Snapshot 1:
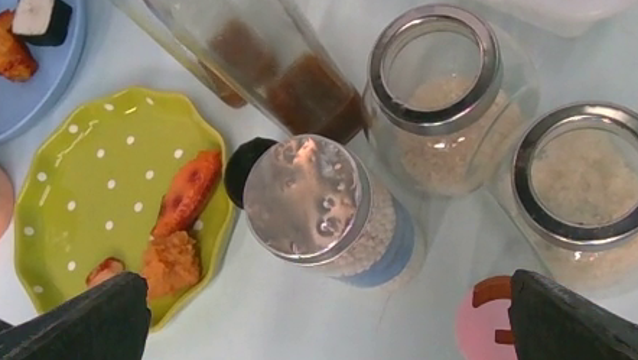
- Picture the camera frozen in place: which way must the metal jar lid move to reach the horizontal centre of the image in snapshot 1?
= left
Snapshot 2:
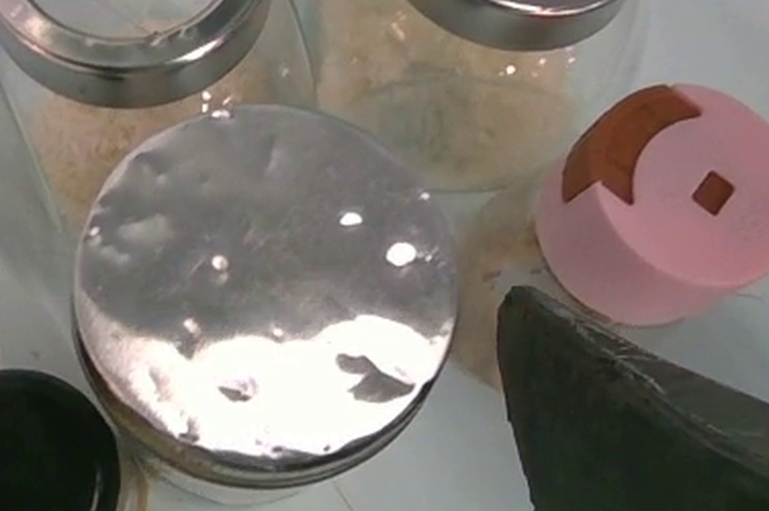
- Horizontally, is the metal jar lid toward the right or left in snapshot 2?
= left
